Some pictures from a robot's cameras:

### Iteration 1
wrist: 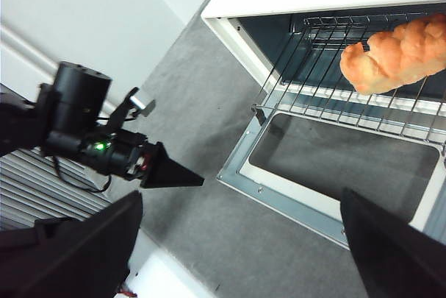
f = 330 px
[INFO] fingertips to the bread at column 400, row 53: Right by 5.8 inches / up by 0.7 inches / forward by 8.1 inches.

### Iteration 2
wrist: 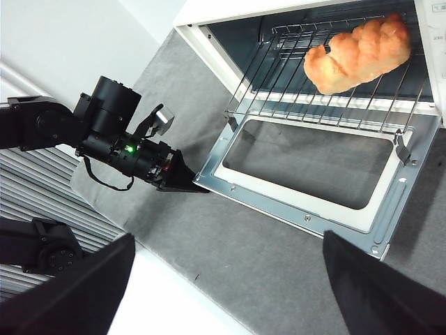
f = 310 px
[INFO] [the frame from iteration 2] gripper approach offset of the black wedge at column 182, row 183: 13.7 inches.
